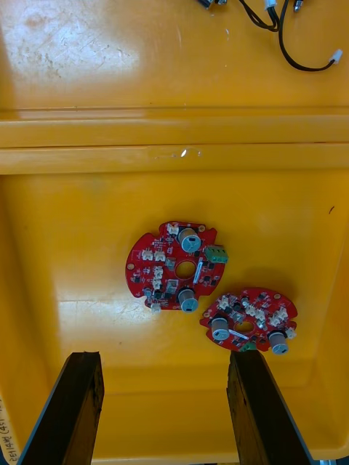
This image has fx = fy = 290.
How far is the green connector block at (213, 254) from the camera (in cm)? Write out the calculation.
Actual size ≈ 1.9 cm
Opposite edges: (205, 254), (227, 254)
Size in pixels = 227 − 205 = 22 px
Depth = focal length × actual size / size in pixels = 290 × 1.9 / 22 = 25.0 cm
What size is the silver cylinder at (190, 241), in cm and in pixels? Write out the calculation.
Actual size ≈ 2.0 cm
Opposite edges: (184, 229), (194, 250)
Size in pixels = √((194 − 184)² + (250 − 229)²) = 23 px
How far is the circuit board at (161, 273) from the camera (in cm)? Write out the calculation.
Actual size ≈ 8.7 cm
Opposite edges: (131, 292), (214, 243)
Size in pixels = √((214 − 131)² + (292 − 243)²) = 96 px
Depth = focal length × actual size / size in pixels = 290 × 8.7 / 96 = 26.3 cm
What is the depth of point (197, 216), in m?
0.249
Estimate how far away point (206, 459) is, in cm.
28.1
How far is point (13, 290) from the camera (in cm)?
25.8
